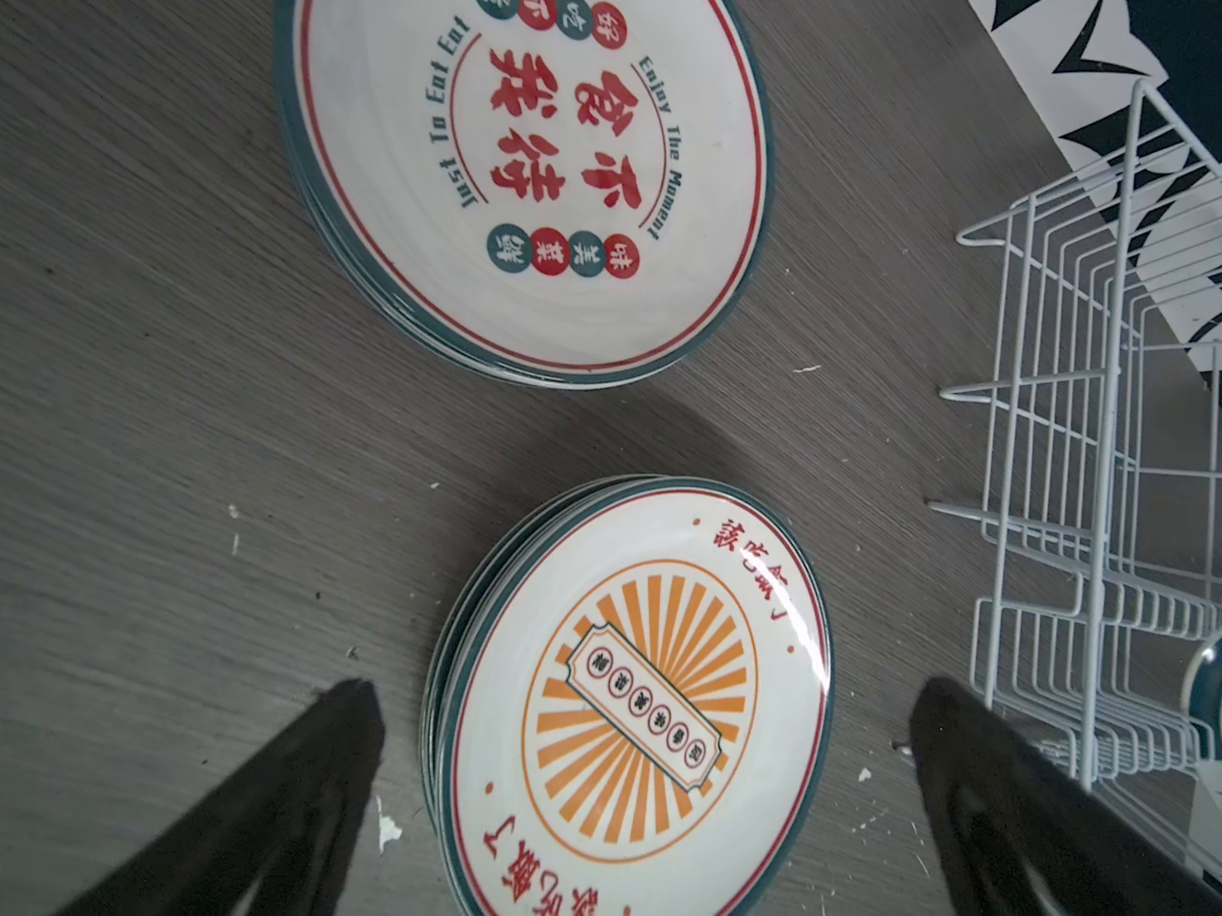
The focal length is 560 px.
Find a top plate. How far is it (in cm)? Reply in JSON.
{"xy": [516, 82], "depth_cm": 22.0}
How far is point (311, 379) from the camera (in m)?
0.211
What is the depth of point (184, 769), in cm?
18.8
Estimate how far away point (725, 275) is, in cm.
25.1
